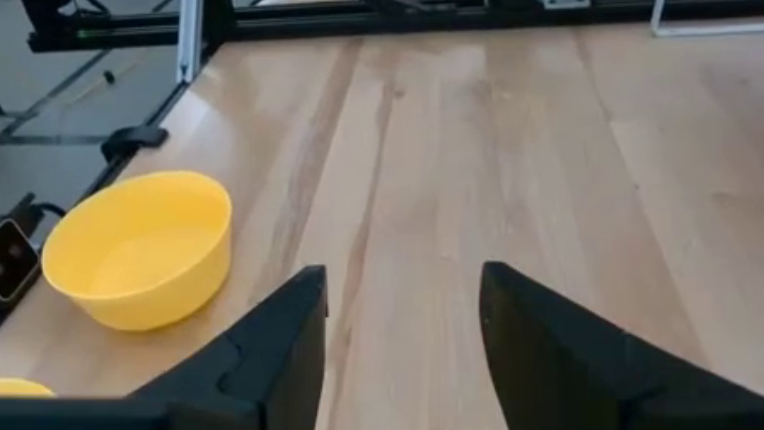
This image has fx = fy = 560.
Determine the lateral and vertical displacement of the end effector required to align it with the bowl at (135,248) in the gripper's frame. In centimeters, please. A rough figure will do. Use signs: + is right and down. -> [-16, 12]
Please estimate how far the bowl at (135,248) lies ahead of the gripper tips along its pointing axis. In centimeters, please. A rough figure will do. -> 26
